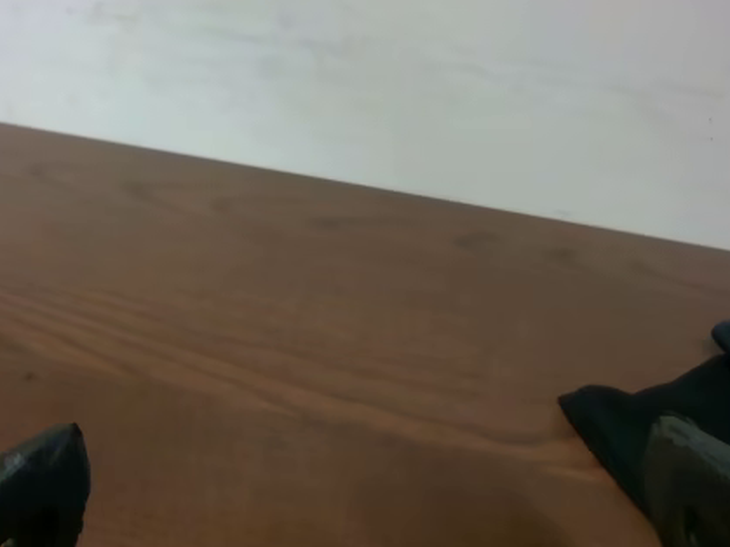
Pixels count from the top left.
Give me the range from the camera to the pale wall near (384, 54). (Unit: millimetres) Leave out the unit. 545
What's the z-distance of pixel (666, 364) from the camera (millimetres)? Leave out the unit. 412
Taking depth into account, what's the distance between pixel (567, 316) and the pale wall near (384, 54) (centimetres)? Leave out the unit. 30.0
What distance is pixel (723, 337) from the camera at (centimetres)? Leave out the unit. 39.9
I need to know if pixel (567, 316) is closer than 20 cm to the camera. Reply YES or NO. NO
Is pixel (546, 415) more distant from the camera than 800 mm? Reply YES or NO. NO
